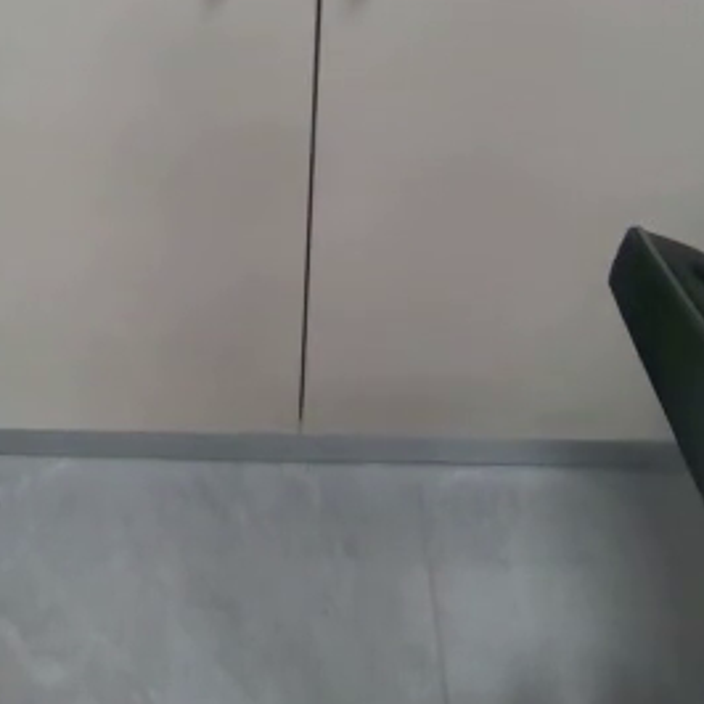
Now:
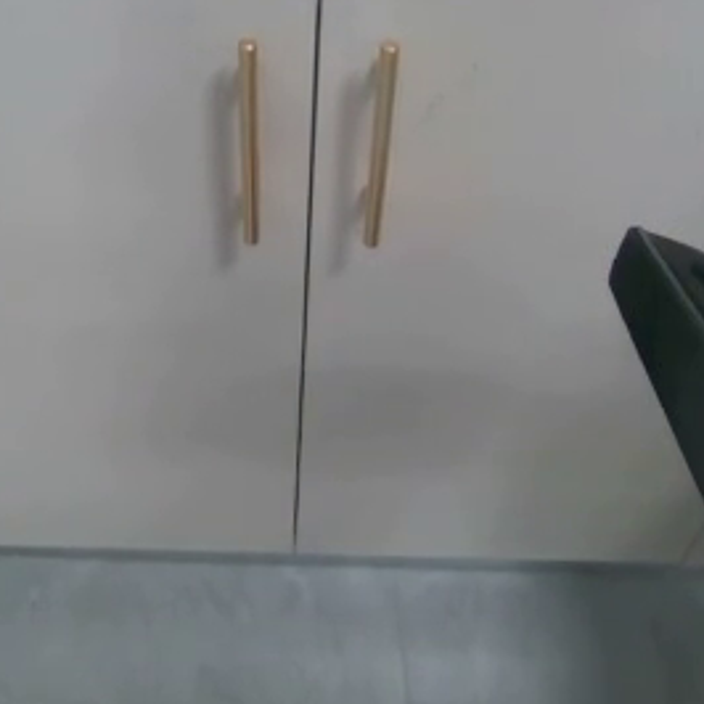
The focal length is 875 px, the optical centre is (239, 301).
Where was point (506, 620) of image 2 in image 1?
[548, 521]
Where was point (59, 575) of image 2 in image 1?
[27, 474]
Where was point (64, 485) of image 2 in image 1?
[26, 340]
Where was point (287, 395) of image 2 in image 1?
[292, 204]
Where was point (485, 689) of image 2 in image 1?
[526, 596]
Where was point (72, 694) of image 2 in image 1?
[39, 602]
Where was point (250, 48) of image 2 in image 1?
out of view
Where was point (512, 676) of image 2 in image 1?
[557, 581]
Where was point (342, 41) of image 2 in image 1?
out of view
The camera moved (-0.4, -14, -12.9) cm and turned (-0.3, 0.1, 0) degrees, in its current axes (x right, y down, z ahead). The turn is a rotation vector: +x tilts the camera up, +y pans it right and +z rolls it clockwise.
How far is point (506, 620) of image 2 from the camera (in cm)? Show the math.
Same point in image 1: (548, 521)
Lens distortion: small
With the camera's turn undone = (548, 521) rotated by (0.3, -0.1, 0) degrees = (546, 516)
Disparity in y = 516 − 620 = -104 px
Pixels from centre = 516 − 301 = 215 px
Depth = (focal length × move down − pixels from centre × move ahead) ÷ disparity = (875 × (-14) − 215 × (-12.9)) ÷ (-104) = (-12250 − (-2773.5)) ÷ (-104) = -9476.5 ÷ (-104) = 91.1 cm
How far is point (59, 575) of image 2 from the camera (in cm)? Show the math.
Same point in image 1: (27, 474)
Lens distortion: small
With the camera's turn undone = (27, 474) rotated by (0.3, -0.1, 0) degrees = (26, 469)
Disparity in y = 469 − 575 = -106 px
Pixels from centre = 469 − 301 = 168 px
Depth = (focal length × move down − pixels from centre × move ahead) ÷ disparity = (875 × (-14) − 168 × (-12.9)) ÷ (-106) = (-12250 − (-2167.2)) ÷ (-106) = -10082.8 ÷ (-106) = 95.1 cm
